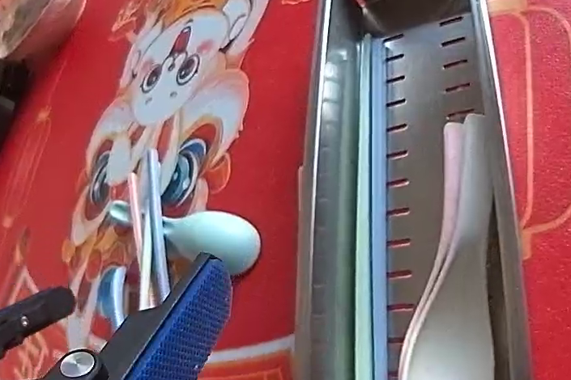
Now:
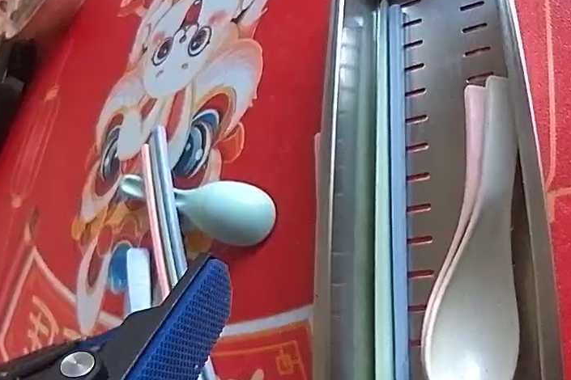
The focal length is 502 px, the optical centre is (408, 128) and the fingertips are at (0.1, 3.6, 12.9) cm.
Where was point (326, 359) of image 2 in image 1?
out of view
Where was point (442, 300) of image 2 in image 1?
[420, 333]
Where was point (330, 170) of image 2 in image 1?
[312, 202]
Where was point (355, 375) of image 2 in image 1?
out of view
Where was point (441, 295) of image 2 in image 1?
[418, 328]
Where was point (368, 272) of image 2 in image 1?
[348, 304]
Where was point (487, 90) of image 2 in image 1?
[466, 127]
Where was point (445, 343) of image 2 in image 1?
[422, 374]
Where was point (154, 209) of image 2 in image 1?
[141, 236]
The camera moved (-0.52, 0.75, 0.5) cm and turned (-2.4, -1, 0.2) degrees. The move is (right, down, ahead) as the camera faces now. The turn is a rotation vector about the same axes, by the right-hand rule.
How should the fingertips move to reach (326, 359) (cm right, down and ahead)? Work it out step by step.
Same point in image 1: out of view, so can't triangulate
Depth by eye ≈ 17.9 cm
Right of the camera ≈ -3.2 cm
Down from the camera ≈ 9.0 cm
From the fingertips = (right, down, depth) − fingertips = (-3.2, 9.0, 17.9) − (0.1, 3.6, 12.9) = (-3.3, 5.4, 5.0) cm
Is that point where the fingertips would close? no
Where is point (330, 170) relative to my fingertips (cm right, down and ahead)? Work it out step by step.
Same point in image 1: (312, 202)
Lens distortion: too large to triangulate
Depth by eye ≈ 21.7 cm
Right of the camera = (x − centre x) × depth ÷ focal length = (330 − 408) × 21.7 ÷ 502 = -3.4 cm
Down from the camera = (y − centre y) × depth ÷ focal length = (170 − 128) × 21.7 ÷ 502 = 1.8 cm
From the fingertips = (right, down, depth) − fingertips = (-3.4, 1.8, 21.7) − (0.1, 3.6, 12.9) = (-3.5, -1.8, 8.8) cm
Is that point where the fingertips would close? no
